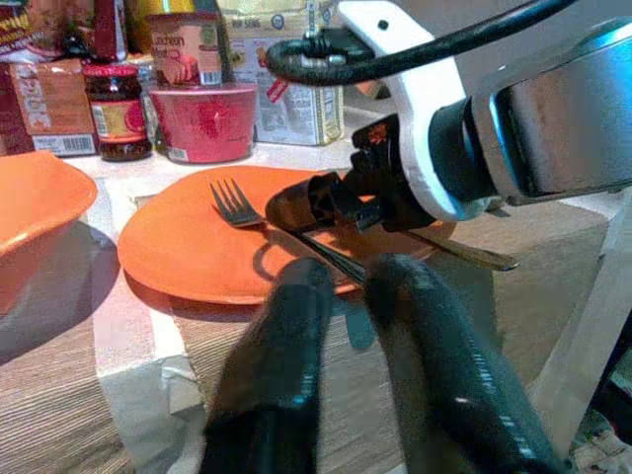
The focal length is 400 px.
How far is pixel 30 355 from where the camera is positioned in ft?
0.561

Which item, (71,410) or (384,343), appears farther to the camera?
(71,410)

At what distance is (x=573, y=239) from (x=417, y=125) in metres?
0.209

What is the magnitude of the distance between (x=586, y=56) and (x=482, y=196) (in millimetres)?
63

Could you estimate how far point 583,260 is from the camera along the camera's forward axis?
1.060 feet

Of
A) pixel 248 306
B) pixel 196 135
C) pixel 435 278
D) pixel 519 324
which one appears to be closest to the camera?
pixel 435 278

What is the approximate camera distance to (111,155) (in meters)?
0.466

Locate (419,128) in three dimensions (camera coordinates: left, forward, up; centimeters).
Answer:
(-4.2, 16.7, 4.6)

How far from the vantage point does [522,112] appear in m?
0.135

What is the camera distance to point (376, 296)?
0.090 metres

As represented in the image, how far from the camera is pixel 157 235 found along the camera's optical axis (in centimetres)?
25.4

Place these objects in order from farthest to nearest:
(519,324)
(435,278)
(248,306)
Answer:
1. (519,324)
2. (248,306)
3. (435,278)

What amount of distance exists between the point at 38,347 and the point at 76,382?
3.1 centimetres

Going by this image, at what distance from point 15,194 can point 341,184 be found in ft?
0.622

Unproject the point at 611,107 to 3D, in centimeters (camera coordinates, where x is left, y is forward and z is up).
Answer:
(-8.7, 11.8, 3.9)

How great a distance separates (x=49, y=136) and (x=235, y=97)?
231mm

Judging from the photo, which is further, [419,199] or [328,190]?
[328,190]

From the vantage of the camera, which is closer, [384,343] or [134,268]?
[384,343]

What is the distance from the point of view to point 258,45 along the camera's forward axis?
499 millimetres

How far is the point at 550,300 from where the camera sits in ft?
1.081

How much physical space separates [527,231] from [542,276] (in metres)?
0.037

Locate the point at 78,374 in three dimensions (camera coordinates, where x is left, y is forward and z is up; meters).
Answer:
(0.099, 0.165, -0.056)

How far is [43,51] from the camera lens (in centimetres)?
45.0
